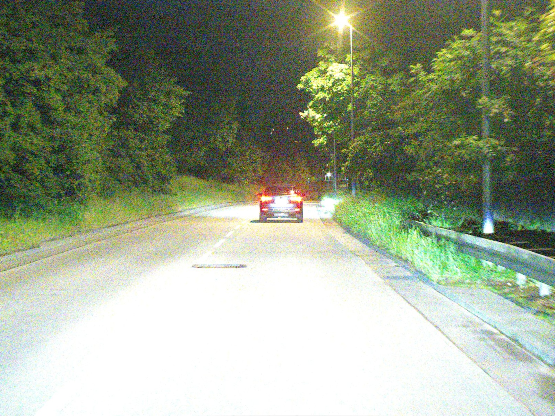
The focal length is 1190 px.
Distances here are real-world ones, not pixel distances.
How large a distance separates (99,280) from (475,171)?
6286mm

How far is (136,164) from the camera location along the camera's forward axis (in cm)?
5060

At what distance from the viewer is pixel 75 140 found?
30.9m

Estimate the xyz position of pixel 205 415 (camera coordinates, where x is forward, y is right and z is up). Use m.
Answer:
(7.75, -0.47, -1.34)

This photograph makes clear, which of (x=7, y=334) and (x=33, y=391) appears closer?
(x=33, y=391)

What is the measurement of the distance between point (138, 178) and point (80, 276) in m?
33.9

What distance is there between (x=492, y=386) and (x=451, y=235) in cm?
1151

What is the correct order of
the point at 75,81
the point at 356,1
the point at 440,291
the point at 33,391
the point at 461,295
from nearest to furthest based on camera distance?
the point at 33,391 → the point at 461,295 → the point at 440,291 → the point at 75,81 → the point at 356,1

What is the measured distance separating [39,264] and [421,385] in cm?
1381

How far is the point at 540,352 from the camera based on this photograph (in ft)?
34.5

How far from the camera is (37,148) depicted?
2978 cm

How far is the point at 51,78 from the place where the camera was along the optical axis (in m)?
33.4

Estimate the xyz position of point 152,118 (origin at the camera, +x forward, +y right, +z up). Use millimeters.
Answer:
(51536, -5415, 3844)

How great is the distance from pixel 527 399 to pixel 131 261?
1477 cm

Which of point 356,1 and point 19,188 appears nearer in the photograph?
point 19,188

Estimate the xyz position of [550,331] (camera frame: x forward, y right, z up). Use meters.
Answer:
(11.48, 2.64, -1.18)

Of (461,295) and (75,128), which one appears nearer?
(461,295)

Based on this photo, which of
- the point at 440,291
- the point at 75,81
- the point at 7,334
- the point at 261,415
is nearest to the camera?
the point at 261,415

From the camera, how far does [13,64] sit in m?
29.5

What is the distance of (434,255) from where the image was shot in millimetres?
18811

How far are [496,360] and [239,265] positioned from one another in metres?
11.9

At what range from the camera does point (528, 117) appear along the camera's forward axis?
56.4 feet

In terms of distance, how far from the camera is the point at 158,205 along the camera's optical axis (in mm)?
48247
